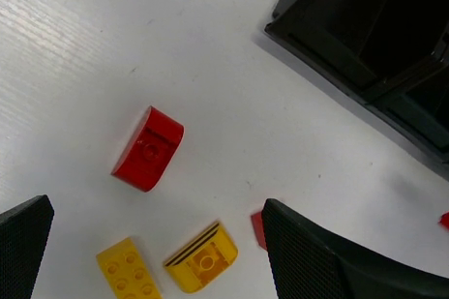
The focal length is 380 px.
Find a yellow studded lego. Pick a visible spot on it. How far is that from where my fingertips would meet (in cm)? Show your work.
Where the fingertips would meet: pixel (154, 204), depth ≈ 14.9 cm
Yellow studded lego: pixel (132, 280), depth ≈ 30.2 cm
Ahead = object depth - fingertip depth = 30.2 - 14.9 = 15.3 cm
Right of the fingertips ≈ -2.4 cm
Down from the fingertips ≈ 7.9 cm
Total distance = √(ahead² + right² + down²) = √(15.3² + (-2.4)² + 7.9²) = 17.4 cm
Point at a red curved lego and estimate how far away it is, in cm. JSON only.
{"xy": [148, 149], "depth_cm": 29.1}
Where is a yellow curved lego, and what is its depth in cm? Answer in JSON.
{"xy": [202, 258], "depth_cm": 31.7}
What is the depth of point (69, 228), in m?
0.300
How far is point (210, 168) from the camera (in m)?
0.328
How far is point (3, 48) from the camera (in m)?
0.267
